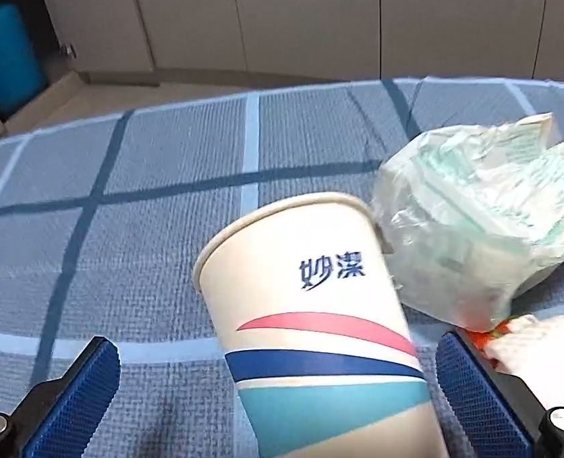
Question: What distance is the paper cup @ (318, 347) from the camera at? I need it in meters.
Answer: 0.106 m

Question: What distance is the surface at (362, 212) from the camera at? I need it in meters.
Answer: 0.134 m

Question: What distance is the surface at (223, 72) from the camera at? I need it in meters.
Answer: 1.311 m

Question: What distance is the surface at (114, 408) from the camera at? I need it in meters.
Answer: 0.156 m

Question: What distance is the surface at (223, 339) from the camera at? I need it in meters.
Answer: 0.125 m

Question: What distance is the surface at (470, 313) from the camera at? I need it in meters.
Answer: 0.140 m

